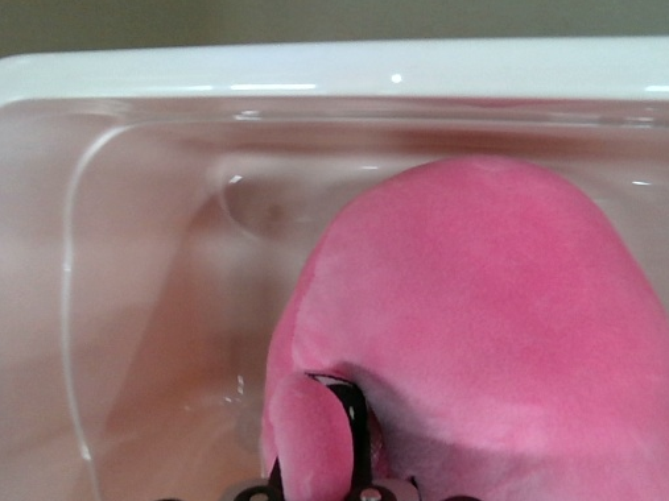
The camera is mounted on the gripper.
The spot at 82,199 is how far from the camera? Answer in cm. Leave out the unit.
20.8
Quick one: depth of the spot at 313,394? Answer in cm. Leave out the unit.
13.1
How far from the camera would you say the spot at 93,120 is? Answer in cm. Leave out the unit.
17.8
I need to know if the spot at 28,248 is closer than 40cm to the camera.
Yes.
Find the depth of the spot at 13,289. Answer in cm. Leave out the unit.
18.9
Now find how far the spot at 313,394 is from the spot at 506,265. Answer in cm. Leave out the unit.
7.2
